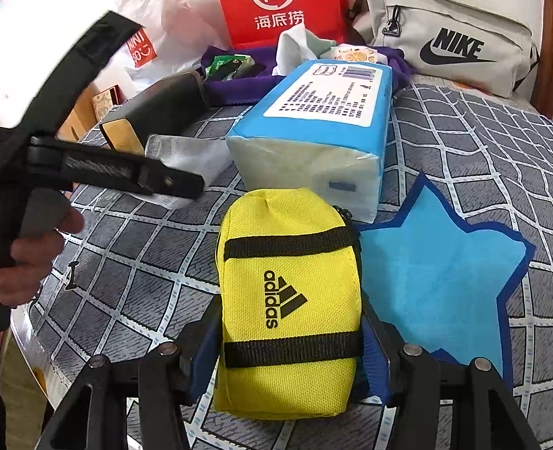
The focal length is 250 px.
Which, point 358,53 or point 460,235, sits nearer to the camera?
point 460,235

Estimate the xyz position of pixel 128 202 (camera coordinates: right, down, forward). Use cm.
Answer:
(-14.1, -2.2, 21.1)

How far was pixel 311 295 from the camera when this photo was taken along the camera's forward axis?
97mm

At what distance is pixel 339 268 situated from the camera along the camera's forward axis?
0.102 m

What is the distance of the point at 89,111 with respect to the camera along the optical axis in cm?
72.4

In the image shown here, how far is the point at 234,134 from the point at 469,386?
0.524 feet

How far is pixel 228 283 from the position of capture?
0.330ft

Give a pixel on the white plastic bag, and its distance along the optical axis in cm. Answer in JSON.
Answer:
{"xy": [143, 44], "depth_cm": 36.1}

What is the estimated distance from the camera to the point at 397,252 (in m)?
0.130

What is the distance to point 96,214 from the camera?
0.209 meters

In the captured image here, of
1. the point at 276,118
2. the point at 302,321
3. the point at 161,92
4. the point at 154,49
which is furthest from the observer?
the point at 154,49

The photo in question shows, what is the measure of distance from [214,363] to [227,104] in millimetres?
303

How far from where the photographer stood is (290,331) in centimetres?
8.9

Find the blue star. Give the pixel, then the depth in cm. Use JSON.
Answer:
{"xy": [440, 281], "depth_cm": 11.1}

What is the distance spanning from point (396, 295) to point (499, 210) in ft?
0.335

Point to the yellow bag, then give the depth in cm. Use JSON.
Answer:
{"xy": [289, 285], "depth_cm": 10.0}

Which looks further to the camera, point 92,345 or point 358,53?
point 358,53

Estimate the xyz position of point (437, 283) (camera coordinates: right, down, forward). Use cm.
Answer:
(8.4, 3.0, 11.1)

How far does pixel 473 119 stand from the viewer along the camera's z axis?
211mm

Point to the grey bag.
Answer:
[449,42]

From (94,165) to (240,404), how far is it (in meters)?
0.127
